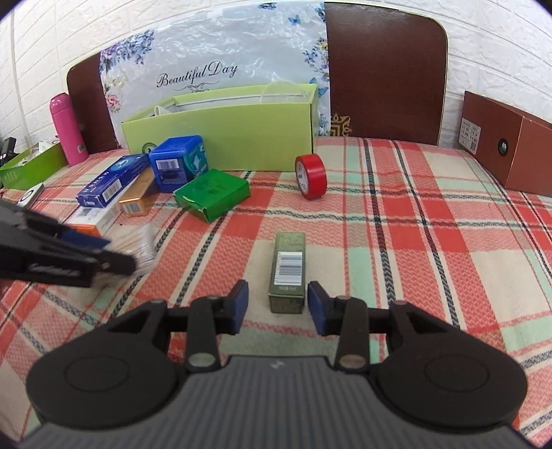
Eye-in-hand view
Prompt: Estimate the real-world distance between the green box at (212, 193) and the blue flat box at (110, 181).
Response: 14 cm

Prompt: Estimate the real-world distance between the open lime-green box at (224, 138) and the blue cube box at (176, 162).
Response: 7 cm

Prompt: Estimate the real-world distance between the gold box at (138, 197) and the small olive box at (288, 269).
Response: 20 cm

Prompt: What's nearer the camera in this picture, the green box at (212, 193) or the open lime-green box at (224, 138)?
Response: the green box

